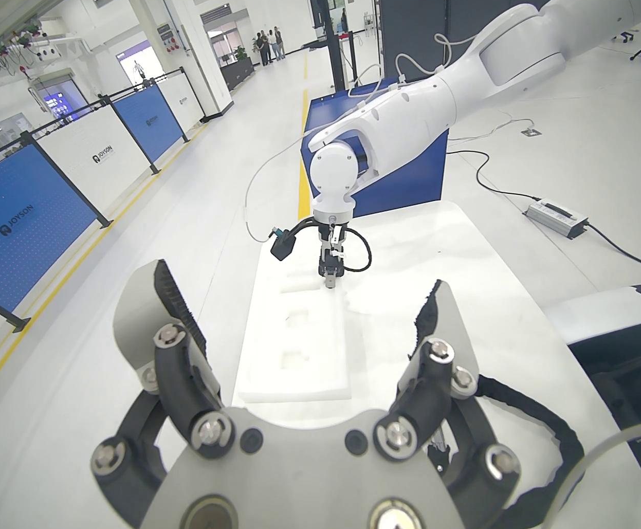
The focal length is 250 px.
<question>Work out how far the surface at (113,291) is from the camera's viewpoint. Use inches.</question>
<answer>71.5 in</answer>
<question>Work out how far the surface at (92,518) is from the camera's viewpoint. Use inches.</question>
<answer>29.9 in</answer>
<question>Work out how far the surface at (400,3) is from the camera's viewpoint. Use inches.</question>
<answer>113.3 in</answer>
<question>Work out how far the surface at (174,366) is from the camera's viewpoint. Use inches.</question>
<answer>2.9 in</answer>
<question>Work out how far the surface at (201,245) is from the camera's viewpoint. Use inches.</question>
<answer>78.1 in</answer>
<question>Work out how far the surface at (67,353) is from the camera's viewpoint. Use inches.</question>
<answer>56.6 in</answer>
